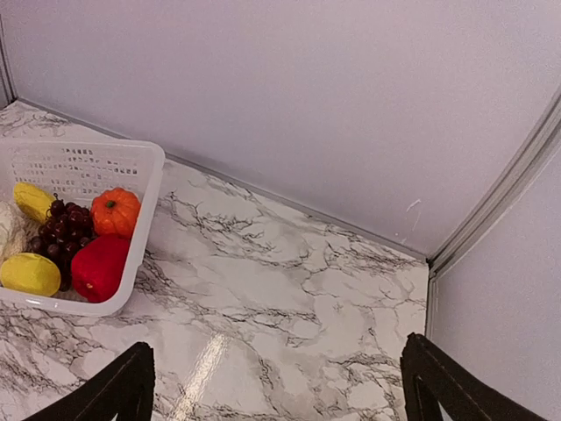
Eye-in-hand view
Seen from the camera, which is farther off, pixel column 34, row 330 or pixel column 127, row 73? pixel column 127, row 73
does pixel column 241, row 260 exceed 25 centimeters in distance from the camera yes
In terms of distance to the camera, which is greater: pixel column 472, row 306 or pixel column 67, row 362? pixel column 472, row 306
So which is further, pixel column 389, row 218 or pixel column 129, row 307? pixel column 389, row 218
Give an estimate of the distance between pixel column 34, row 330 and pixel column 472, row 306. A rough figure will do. about 61 centimeters
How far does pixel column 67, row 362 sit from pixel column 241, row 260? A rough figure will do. about 28 centimeters
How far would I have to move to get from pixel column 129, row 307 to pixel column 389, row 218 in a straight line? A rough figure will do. about 43 centimeters
